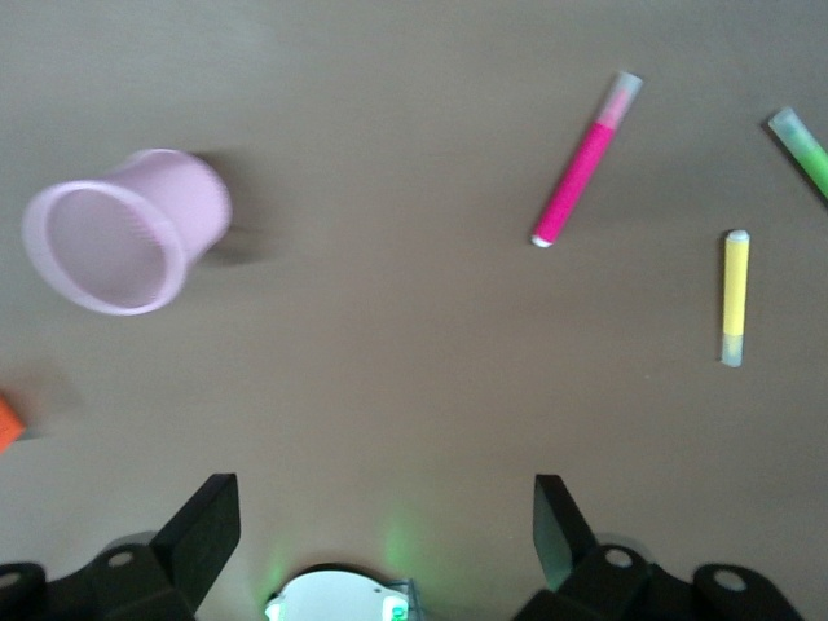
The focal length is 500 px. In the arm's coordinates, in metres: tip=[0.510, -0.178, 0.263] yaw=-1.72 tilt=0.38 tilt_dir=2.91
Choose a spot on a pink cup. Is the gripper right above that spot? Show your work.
Pink cup: pixel (123, 233)
Where the gripper would land: (415, 239)
Error right in the picture ≈ -0.221 m
Error up in the picture ≈ 0.017 m
Picture right, in the arm's axes = (cos(yaw), sin(yaw)) = (cos(-1.72), sin(-1.72)) = (-0.149, -0.989)
Picture up, in the arm's axes = (-sin(yaw), cos(yaw)) = (0.989, -0.149)
Move = error right * picture right + error up * picture up = -0.221 * (-0.149, -0.989) + 0.017 * (0.989, -0.149) = (0.050, 0.216) m
Goal = tip + move = (0.510, -0.178) + (0.050, 0.216) = (0.560, 0.038) m
Length of the move = sqrt(0.050^2 + 0.216^2) = 0.222 m
Lined up (within 0.02 m)? 0.222 >= 0.02, so no
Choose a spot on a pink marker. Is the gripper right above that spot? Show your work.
Pink marker: pixel (585, 161)
Where the gripper would land: (415, 239)
Error right in the picture ≈ 0.128 m
Error up in the picture ≈ 0.063 m
Picture right, in the arm's axes = (cos(yaw), sin(yaw)) = (cos(-1.72), sin(-1.72)) = (-0.149, -0.989)
Picture up, in the arm's axes = (-sin(yaw), cos(yaw)) = (0.989, -0.149)
Move = error right * picture right + error up * picture up = 0.128 * (-0.149, -0.989) + 0.063 * (0.989, -0.149) = (0.043, -0.136) m
Goal = tip + move = (0.510, -0.178) + (0.043, -0.136) = (0.553, -0.314) m
Length of the move = sqrt(0.043^2 + (-0.136)^2) = 0.143 m
Lined up (within 0.02 m)? 0.143 >= 0.02, so no
